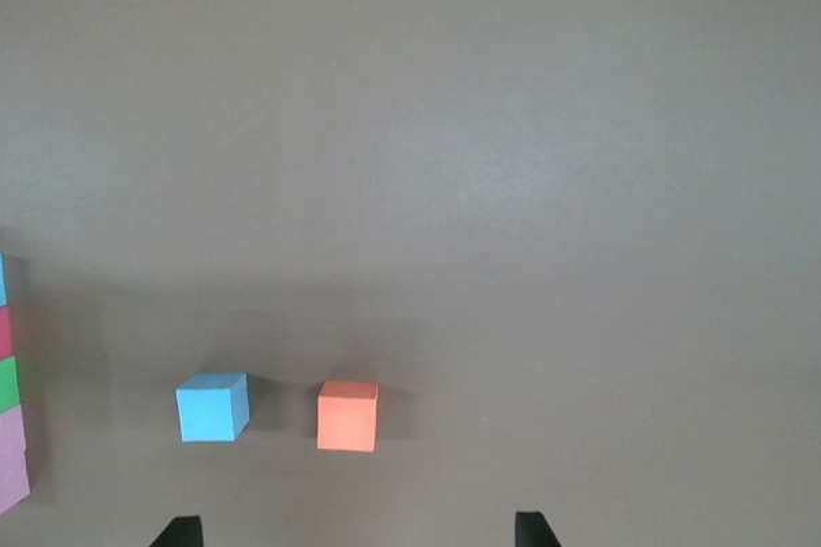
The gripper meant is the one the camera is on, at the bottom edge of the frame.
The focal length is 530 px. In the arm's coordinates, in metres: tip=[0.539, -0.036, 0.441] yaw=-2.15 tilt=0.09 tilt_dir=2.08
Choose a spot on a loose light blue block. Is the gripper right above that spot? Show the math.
Loose light blue block: at (212, 406)
Spot straight below the gripper: (397, 306)
Error right in the image: about -0.196 m
Error up in the image: about -0.096 m
Image right, in the arm's axes = (cos(yaw), sin(yaw)) = (cos(-2.15), sin(-2.15)) = (-0.547, -0.837)
Image up, in the arm's axes = (-sin(yaw), cos(yaw)) = (0.837, -0.547)
Move = error right * image right + error up * image up = -0.196 * (-0.547, -0.837) + (-0.096) * (0.837, -0.547) = (0.027, 0.217) m
Goal = tip + move = (0.539, -0.036) + (0.027, 0.217) = (0.566, 0.181) m
Distance to move = sqrt(0.027^2 + 0.217^2) = 0.219 m
Lined up (within 0.02 m)? 0.219 >= 0.02, so no
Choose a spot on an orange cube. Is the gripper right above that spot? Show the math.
Orange cube: at (348, 415)
Spot straight below the gripper: (397, 306)
Error right in the image: about -0.052 m
Error up in the image: about -0.108 m
Image right, in the arm's axes = (cos(yaw), sin(yaw)) = (cos(-2.15), sin(-2.15)) = (-0.547, -0.837)
Image up, in the arm's axes = (-sin(yaw), cos(yaw)) = (0.837, -0.547)
Move = error right * image right + error up * image up = -0.052 * (-0.547, -0.837) + (-0.108) * (0.837, -0.547) = (-0.062, 0.103) m
Goal = tip + move = (0.539, -0.036) + (-0.062, 0.103) = (0.477, 0.067) m
Distance to move = sqrt((-0.062)^2 + 0.103^2) = 0.120 m
Lined up (within 0.02 m)? 0.120 >= 0.02, so no
